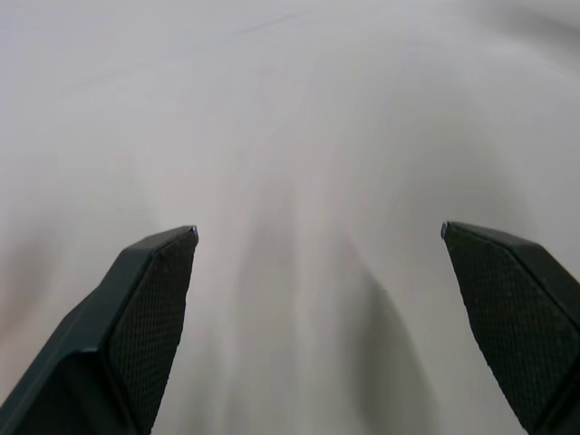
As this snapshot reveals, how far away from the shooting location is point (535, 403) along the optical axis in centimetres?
6.4

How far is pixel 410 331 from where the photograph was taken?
0.119m

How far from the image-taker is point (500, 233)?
8.4 centimetres

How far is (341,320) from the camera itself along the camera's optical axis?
0.124 meters

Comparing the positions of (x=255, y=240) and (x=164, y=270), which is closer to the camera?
(x=164, y=270)

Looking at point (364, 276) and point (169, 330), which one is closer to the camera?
point (169, 330)

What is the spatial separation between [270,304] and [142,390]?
67 mm

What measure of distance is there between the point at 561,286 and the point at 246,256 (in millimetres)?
103

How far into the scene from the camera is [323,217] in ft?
0.504

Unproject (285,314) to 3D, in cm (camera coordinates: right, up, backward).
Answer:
(-0.2, -3.4, -12.7)

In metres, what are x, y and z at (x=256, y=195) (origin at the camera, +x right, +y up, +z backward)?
(-0.015, 0.011, -0.164)

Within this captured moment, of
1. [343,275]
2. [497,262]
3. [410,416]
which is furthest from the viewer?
[343,275]

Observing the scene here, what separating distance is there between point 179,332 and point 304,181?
10.0 cm

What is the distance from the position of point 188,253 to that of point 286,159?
0.315 ft

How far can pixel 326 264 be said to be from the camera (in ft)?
0.456

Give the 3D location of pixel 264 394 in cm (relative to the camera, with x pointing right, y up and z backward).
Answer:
(-0.8, -5.4, -10.9)

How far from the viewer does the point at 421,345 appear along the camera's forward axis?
11.6 cm

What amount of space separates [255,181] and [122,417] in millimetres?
121

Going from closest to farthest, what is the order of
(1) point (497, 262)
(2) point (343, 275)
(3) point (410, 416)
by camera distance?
(1) point (497, 262) → (3) point (410, 416) → (2) point (343, 275)

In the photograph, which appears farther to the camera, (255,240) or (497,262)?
(255,240)

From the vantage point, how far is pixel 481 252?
3.22 inches

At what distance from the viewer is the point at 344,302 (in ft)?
0.422
